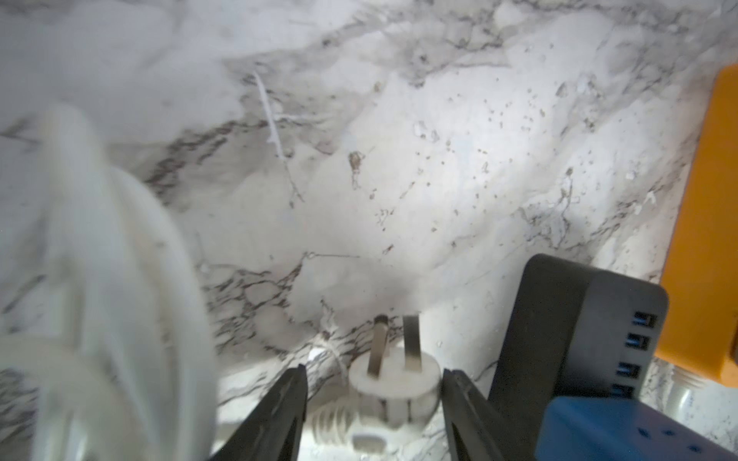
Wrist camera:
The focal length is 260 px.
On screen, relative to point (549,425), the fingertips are higher.
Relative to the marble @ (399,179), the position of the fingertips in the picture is lower.
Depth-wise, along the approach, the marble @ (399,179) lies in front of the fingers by 49 millimetres.
